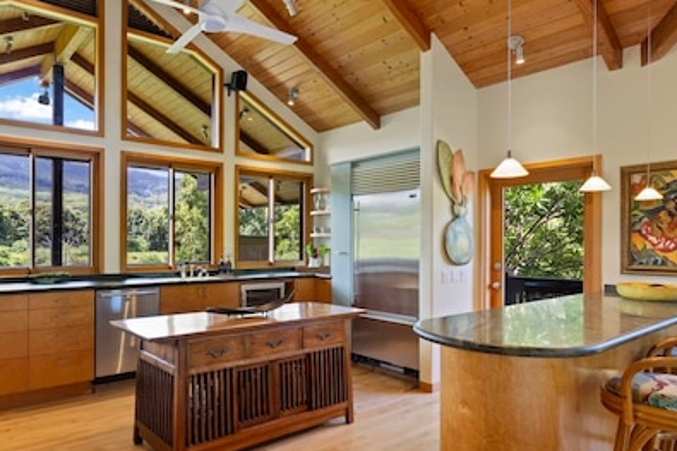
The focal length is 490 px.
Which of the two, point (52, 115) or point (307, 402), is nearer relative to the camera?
point (307, 402)

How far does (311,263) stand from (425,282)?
6.79 ft

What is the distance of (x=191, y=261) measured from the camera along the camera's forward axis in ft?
17.7

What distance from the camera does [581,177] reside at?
457 centimetres

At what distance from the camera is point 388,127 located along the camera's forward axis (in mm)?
5612

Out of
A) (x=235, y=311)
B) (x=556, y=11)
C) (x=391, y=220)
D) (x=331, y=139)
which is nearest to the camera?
(x=235, y=311)

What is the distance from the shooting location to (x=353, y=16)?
15.3 feet

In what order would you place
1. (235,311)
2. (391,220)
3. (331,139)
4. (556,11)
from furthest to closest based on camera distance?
(331,139)
(391,220)
(556,11)
(235,311)

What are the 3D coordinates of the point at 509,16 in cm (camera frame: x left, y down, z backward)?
(-127, -159, -407)

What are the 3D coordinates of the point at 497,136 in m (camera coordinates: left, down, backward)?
(-1.45, -0.83, -4.94)

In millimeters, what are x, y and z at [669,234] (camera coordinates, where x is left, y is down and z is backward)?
(-2394, 76, -4051)

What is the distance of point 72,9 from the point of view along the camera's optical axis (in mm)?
4617

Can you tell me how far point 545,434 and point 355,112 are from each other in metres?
4.30

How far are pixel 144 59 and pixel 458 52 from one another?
3263 millimetres

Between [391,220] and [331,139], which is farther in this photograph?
[331,139]

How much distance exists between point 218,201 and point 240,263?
2.62ft

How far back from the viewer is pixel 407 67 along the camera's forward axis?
5.01 metres

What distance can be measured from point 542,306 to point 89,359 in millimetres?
3501

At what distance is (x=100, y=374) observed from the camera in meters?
4.00

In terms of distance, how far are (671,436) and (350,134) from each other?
14.8 ft

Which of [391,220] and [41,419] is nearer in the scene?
[41,419]

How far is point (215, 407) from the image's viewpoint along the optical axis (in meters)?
2.82

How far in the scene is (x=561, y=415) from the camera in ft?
6.82
